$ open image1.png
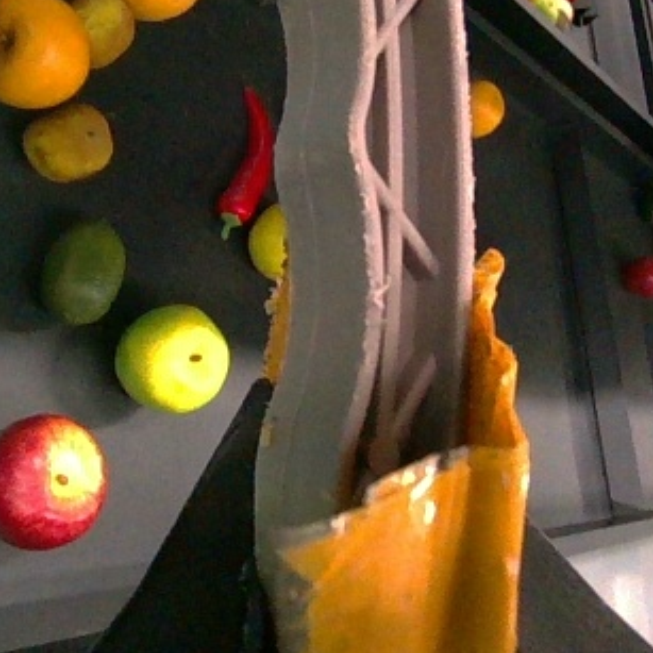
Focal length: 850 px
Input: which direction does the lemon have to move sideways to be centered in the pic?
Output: right
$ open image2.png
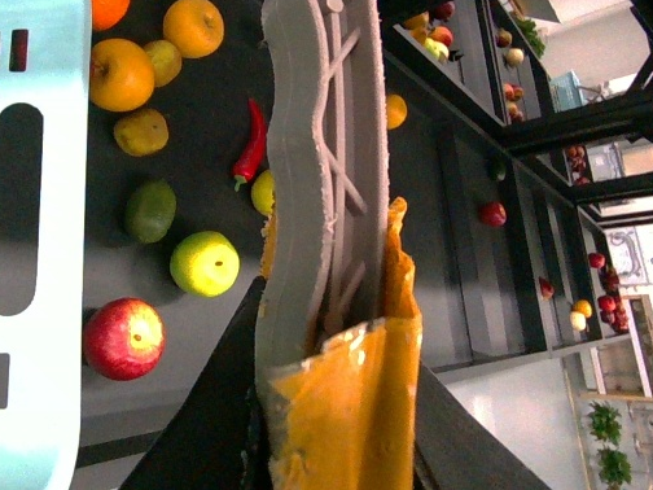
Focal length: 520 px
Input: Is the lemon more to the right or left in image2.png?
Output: left
